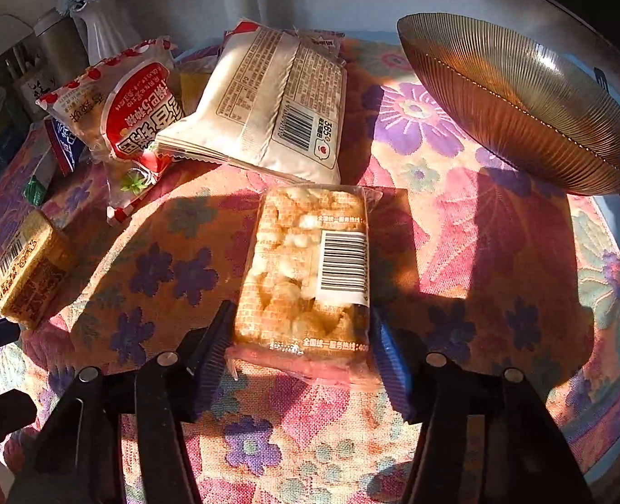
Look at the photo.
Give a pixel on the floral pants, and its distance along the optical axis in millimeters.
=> I can't spot any floral pants.
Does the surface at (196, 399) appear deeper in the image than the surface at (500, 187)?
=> no
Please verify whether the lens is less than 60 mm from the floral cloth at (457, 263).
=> no
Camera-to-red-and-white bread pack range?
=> Relative to the camera, the red-and-white bread pack sits at a depth of 117 mm.
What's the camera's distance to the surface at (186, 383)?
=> The depth of the surface at (186, 383) is 70 mm.
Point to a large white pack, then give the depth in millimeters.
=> (275, 99), 137 mm
